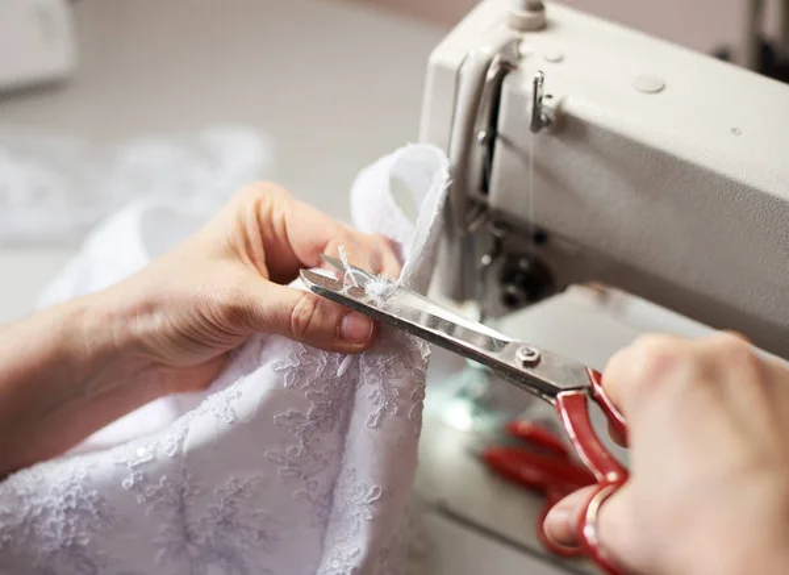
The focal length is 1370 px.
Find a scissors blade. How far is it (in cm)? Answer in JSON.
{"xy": [446, 329], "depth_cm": 56.2}
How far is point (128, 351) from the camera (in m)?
0.662
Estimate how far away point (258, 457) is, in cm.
62.0
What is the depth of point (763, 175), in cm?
58.7
